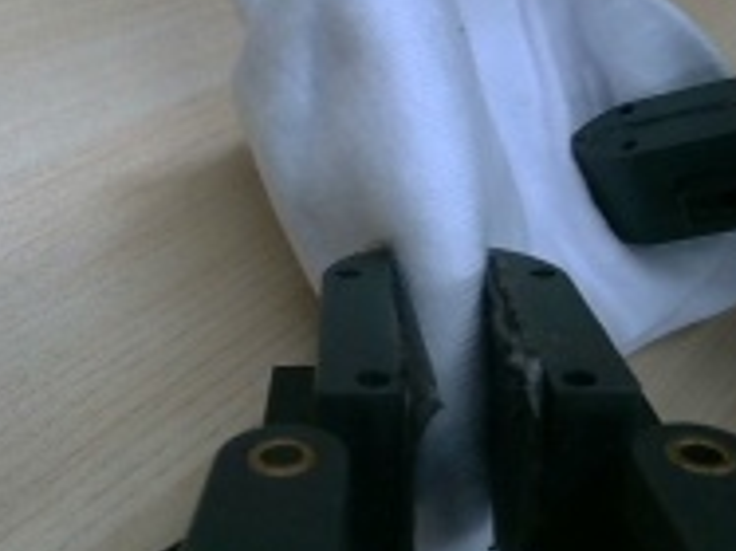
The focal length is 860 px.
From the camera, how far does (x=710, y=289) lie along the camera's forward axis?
0.611 feet

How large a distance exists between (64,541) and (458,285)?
0.067 metres

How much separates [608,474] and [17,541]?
8.1 cm

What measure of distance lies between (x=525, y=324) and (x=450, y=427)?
0.016m

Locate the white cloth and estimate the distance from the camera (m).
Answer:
(423, 159), 0.092 m

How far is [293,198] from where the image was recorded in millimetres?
111

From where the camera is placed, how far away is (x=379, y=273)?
9.4 centimetres

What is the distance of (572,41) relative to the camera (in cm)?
17.2

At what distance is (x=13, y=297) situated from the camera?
4.90 inches

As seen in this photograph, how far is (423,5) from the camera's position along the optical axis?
9.0 cm

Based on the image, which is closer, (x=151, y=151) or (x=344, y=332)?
(x=344, y=332)

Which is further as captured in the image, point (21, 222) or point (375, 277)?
point (21, 222)

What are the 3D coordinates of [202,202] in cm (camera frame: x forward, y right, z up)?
(14.6, -2.8, 1.2)

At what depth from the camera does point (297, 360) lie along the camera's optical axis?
0.146m

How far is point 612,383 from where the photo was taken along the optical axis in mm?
74

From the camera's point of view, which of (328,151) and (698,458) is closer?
(698,458)

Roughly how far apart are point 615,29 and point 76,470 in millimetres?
130

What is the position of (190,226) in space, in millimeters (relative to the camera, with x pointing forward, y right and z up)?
(143, -30, 8)
